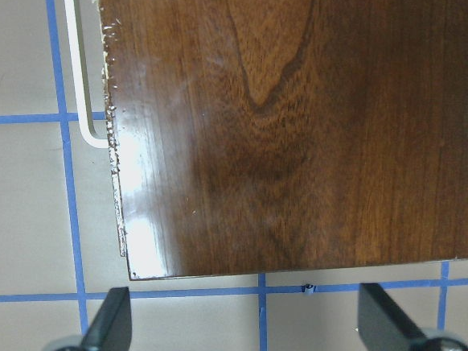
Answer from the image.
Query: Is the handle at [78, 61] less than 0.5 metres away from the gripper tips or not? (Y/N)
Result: Y
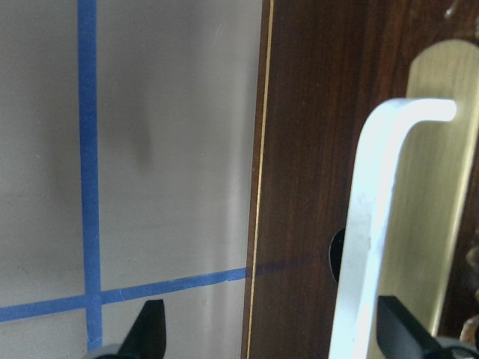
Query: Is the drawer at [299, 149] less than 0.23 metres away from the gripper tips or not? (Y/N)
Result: Y
